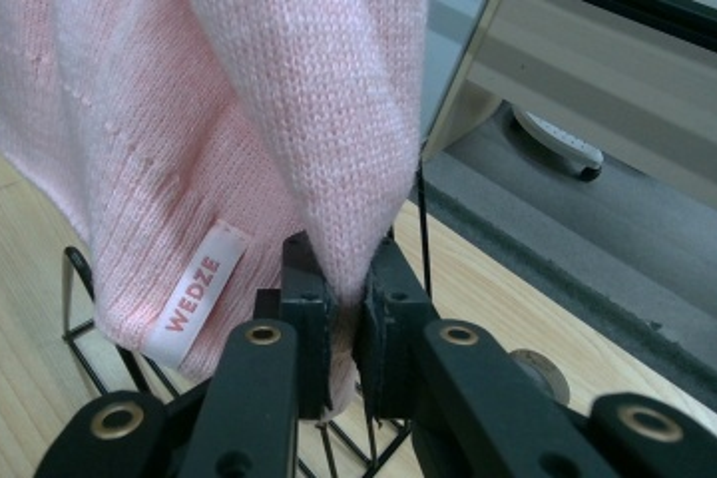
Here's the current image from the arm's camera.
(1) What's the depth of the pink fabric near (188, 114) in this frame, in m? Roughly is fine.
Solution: 0.11 m
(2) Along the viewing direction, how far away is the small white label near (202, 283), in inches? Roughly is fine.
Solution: 5 in
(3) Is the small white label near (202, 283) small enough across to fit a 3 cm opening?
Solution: yes
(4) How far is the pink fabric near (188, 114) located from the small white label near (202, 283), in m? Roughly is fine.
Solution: 0.05 m
